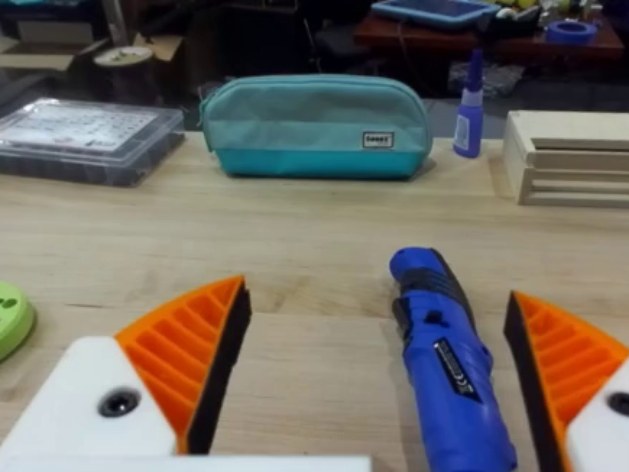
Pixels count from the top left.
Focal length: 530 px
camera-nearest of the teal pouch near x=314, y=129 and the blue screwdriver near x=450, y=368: The blue screwdriver
